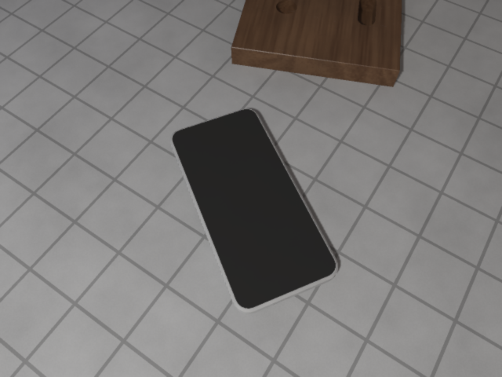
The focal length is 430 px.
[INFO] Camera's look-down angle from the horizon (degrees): 61°
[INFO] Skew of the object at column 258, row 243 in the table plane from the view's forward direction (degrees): 23°
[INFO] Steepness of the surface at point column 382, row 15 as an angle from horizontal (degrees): 0°
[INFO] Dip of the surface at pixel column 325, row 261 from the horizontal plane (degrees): 0°
